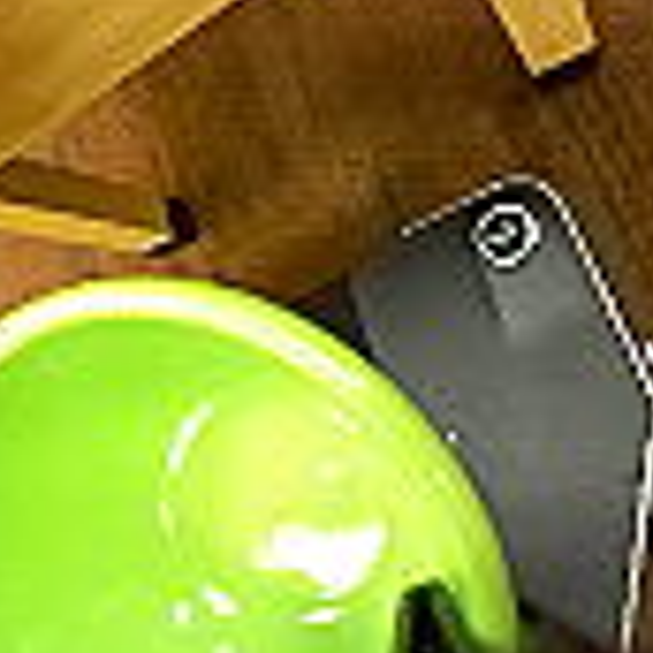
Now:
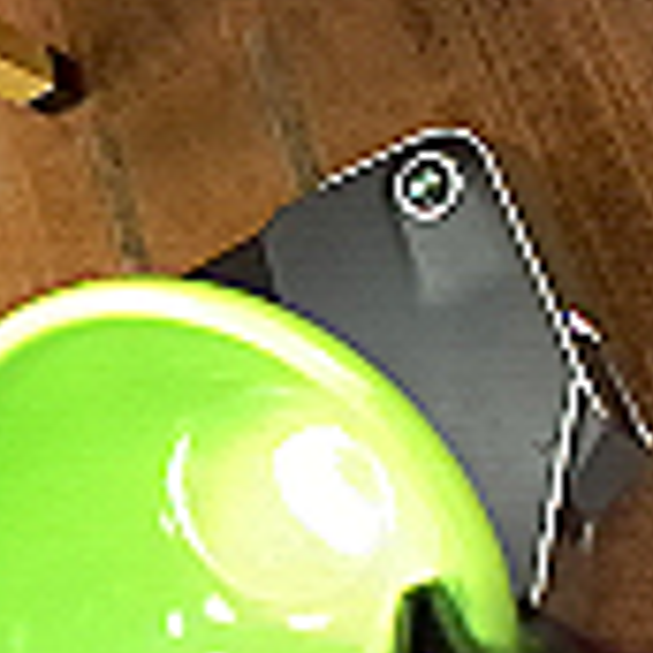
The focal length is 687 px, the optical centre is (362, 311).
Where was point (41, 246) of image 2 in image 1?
hidden
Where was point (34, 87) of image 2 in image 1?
[150, 239]
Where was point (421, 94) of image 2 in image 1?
hidden
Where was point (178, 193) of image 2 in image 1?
hidden
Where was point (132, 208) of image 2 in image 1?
hidden
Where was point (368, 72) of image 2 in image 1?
hidden
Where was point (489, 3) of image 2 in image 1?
[616, 166]
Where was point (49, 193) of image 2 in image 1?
hidden
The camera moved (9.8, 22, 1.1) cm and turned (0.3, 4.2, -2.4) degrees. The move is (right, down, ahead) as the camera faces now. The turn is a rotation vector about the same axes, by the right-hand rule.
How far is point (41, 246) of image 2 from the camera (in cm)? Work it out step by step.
Same point in image 1: hidden, so can't triangulate
Depth by eye ≈ 115.4 cm
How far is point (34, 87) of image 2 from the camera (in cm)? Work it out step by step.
Same point in image 1: (150, 239)
Lens distortion: small
Corrected for the turn = (150, 239) rotated by (-0.3, -4.2, 2.4) degrees = (97, 231)
Parallax in y = 231 − 87 = 144 px
Pixels from centre = 231 − 311 = -80 px
Depth = (focal length × move down − pixels from centre × move ahead) / parallax = (687 × 22 − (-80) × 1.1) / 144 = (15114 − (-88)) / 144 = 15202 / 144 = 105.6 cm
